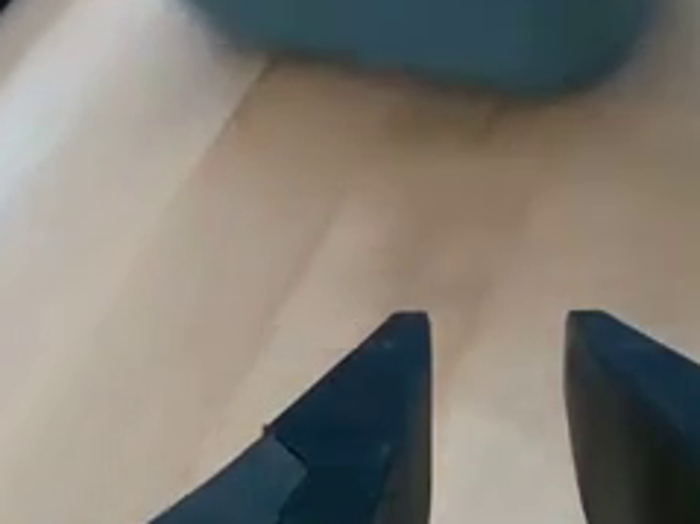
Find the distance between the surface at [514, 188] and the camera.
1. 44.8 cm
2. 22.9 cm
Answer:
2.
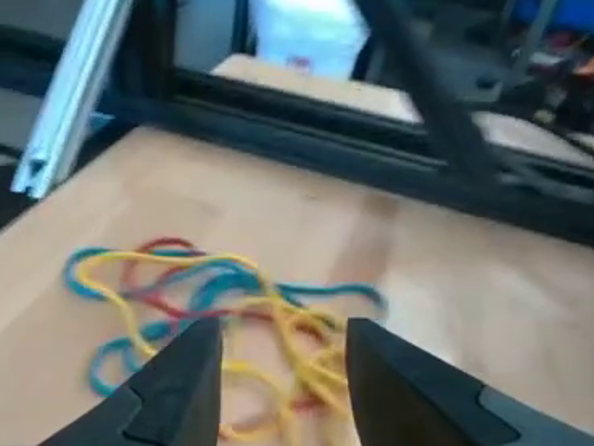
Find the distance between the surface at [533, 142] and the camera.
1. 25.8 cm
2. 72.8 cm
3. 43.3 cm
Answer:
3.
